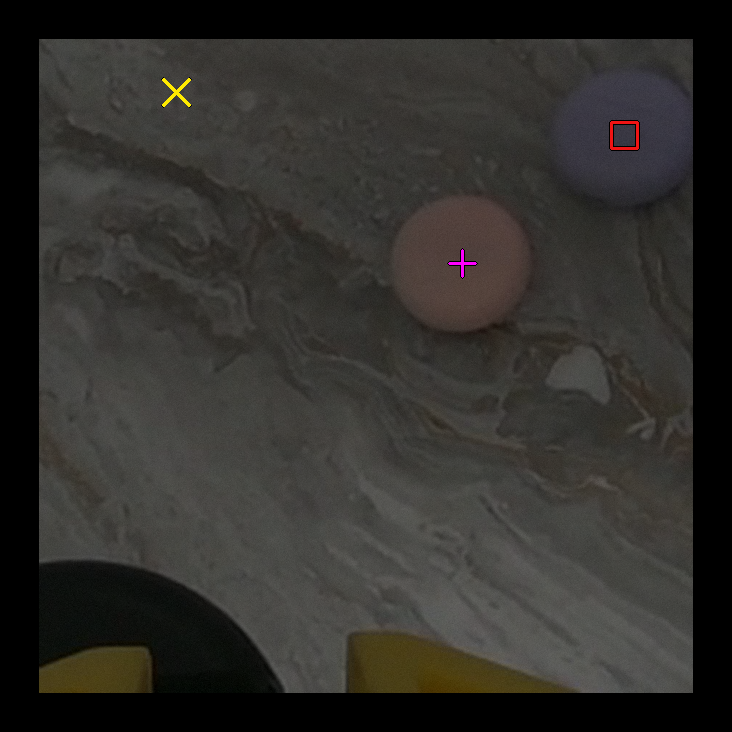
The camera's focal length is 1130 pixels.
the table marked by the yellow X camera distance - 0.490 metres
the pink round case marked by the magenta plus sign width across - 0.048 metres
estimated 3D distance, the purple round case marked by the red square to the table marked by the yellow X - 0.192 metres
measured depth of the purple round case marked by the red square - 0.387 metres
